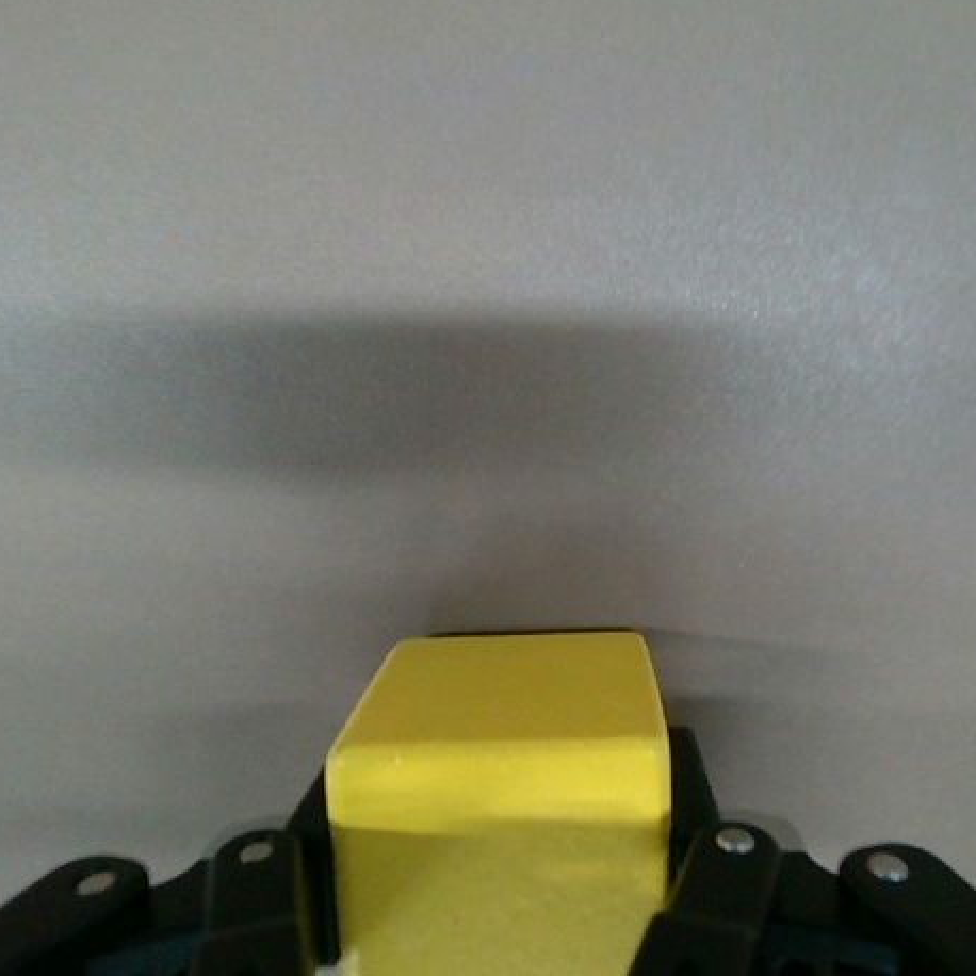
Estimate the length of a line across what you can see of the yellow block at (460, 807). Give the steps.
Physical span ~ 4.9 cm
Edge pixels: (329, 811), (670, 802)
Span in pixels = sqrt((670 - 329)**2 + (811 - 802)**2) = 341 px
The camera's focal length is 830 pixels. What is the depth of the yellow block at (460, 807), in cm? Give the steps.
Depth = focal length * physical span / span in pixels = 830 * 4.9 / 341 = 11.9 cm
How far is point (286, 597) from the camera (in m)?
0.165
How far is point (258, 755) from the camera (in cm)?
17.0
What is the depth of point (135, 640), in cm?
16.8
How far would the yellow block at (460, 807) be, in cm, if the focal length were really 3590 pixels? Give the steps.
Depth = focal length * physical span / span in pixels = 3590 * 4.9 / 341 = 51.6 cm
